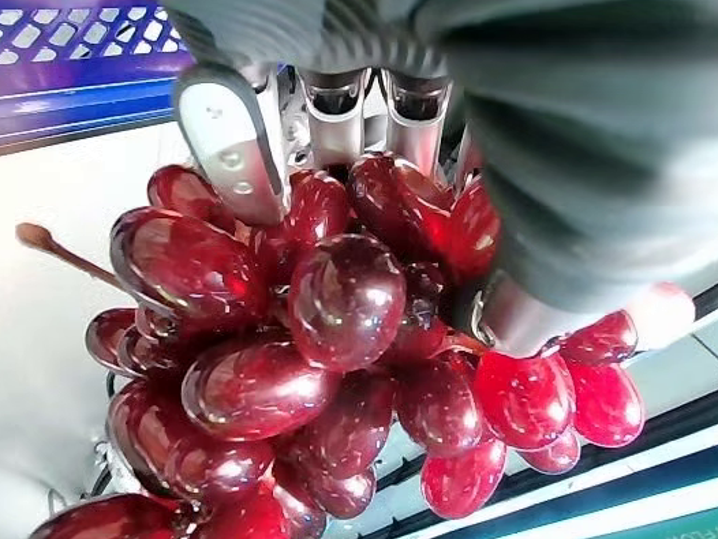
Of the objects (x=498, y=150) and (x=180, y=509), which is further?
(x=180, y=509)

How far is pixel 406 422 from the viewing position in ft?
0.35

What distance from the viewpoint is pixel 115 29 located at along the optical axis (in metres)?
0.39

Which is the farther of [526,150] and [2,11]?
[2,11]

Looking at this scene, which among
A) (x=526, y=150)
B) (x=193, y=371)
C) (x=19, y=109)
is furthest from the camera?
(x=19, y=109)

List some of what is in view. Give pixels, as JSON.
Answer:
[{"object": "grapes", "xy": [337, 313]}]

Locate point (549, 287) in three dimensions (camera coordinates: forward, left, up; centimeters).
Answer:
(7.1, -3.2, -0.3)

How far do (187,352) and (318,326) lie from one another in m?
0.04

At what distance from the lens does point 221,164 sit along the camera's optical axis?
0.307 feet

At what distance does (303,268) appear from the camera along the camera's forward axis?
9.1cm

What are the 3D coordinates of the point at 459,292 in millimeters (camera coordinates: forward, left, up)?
(101, -24, -6)

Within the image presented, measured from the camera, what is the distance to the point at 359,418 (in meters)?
0.11

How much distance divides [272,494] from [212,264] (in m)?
0.06

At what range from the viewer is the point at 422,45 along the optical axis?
6.8 cm

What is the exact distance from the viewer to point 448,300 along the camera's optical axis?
0.10 m

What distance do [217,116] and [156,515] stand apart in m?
0.10

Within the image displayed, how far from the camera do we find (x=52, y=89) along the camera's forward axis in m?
0.34
